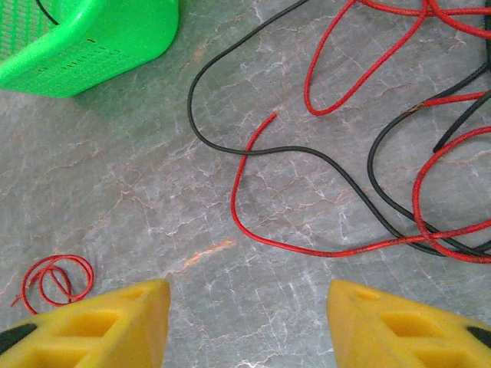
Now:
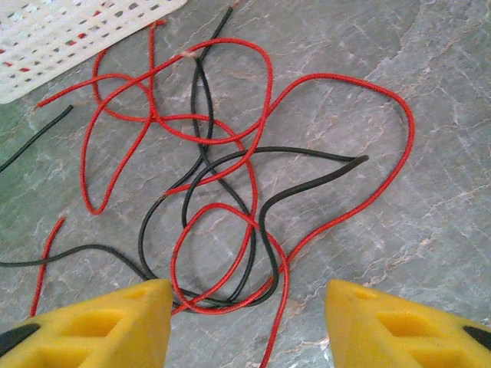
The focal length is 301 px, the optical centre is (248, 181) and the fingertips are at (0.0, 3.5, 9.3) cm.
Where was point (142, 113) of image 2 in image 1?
[409, 6]
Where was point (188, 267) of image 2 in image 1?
[424, 197]
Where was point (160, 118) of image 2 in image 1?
[441, 11]
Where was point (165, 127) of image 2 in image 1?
[448, 22]
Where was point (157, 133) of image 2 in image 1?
[417, 33]
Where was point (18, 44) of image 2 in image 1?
out of view
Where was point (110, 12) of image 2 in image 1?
out of view
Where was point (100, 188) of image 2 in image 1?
[326, 89]
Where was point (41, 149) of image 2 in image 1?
[264, 39]
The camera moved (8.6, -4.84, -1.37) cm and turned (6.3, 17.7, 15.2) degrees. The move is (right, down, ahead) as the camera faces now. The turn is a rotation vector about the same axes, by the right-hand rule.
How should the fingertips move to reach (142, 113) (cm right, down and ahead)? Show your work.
Same point in image 1: (409, 6)
Lens distortion: small
With the camera's turn undone = (409, 6) rotated by (-6.3, -17.7, -15.2) degrees = (260, 40)
Disparity in x = 260 - 142 = 118 px
Pixels from centre = 260 - 248 = 12 px
Depth = (focal length * move right - pixels from centre * move ahead) / disparity = (301 * 8.6 - 12 * (-1.37)) / 118 = (2588.6 - (-16.44)) / 118 = 2605.04 / 118 = 22.1 cm
Right of the camera = (x - centre x) * depth / focal length = (142 - 248) * 22.1 / 301 = -7.8 cm
Down from the camera = (y - centre y) * depth / focal length = (113 - 181) * 22.1 / 301 = -5.0 cm
From the fingertips = (right, down, depth) - fingertips = (-7.8, -5.0, 22.1) - (0.0, 3.5, 9.3) = (-7.8, -8.5, 12.8) cm
Between the fingers? no
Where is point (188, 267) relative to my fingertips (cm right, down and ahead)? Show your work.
Same point in image 1: (424, 197)
Lens distortion: small
With the camera's turn undone = (424, 197) rotated by (-6.3, -17.7, -15.2) degrees = (319, 196)
Disparity in x = 319 - 188 = 131 px
Pixels from centre = 319 - 248 = 71 px
Depth = (focal length * move right - pixels from centre * move ahead) / disparity = (301 * 8.6 - 71 * (-1.37)) / 131 = (2588.6 - (-97.27)) / 131 = 2685.87 / 131 = 20.5 cm
Right of the camera = (x - centre x) * depth / focal length = (188 - 248) * 20.5 / 301 = -4.1 cm
Down from the camera = (y - centre y) * depth / focal length = (267 - 181) * 20.5 / 301 = 5.9 cm
From the fingertips = (right, down, depth) - fingertips = (-4.1, 5.9, 20.5) - (0.0, 3.5, 9.3) = (-4.1, 2.4, 11.2) cm
Between the fingers? no
